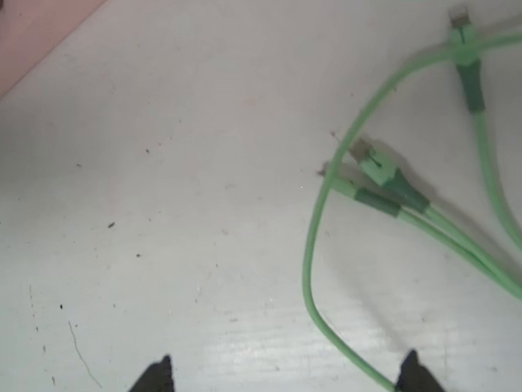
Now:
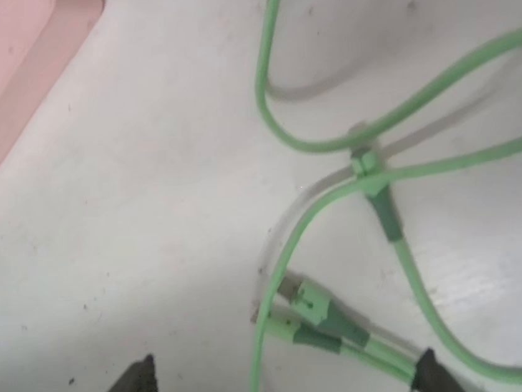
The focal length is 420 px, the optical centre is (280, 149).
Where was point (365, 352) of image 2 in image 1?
[423, 219]
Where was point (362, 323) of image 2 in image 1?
[426, 191]
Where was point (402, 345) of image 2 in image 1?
[459, 218]
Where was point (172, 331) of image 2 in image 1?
[232, 183]
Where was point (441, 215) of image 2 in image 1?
out of view
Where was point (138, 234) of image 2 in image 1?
[222, 83]
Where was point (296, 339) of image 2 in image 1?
[358, 197]
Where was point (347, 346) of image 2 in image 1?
[405, 212]
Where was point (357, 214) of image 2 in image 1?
[444, 84]
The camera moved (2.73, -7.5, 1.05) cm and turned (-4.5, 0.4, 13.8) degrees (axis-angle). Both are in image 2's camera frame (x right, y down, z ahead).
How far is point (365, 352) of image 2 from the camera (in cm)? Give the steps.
In image 1: (423, 219)
Lens distortion: small, but non-square pixels can throw off triangulation
Depth by eye ≈ 16.5 cm
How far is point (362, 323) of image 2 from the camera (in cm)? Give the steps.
In image 1: (426, 191)
Lens distortion: small, but non-square pixels can throw off triangulation
Depth by eye ≈ 16.6 cm
